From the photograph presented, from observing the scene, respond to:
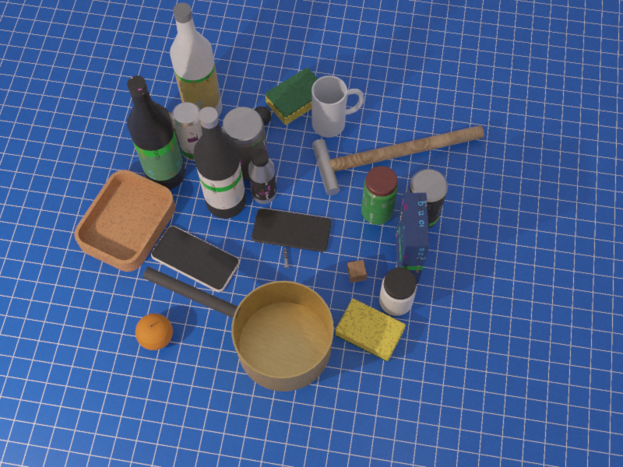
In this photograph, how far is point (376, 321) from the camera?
1.51 m

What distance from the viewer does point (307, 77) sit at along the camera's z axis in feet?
5.65

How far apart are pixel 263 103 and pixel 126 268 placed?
0.43 m

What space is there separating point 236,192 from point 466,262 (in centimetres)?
44.0

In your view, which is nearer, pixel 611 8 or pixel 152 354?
pixel 152 354

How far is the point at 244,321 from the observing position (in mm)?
1521

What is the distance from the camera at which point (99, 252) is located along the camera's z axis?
5.126ft

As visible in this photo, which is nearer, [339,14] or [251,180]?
[251,180]

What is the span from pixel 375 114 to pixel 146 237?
0.51 meters

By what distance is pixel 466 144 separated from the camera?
1695 millimetres

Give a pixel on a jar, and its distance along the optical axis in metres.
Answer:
(398, 291), 1.467 metres

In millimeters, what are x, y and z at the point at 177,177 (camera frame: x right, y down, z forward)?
(-252, -107, 1636)

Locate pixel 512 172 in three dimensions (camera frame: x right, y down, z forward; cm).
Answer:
(38.7, -11.8, 166.8)

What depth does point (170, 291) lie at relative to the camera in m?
1.57

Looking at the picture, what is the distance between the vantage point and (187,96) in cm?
163.5

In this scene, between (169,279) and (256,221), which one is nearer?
(169,279)

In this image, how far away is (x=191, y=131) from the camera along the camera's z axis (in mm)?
1581

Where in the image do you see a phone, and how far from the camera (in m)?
[195, 258], 1.587 m

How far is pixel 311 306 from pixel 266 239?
162 mm
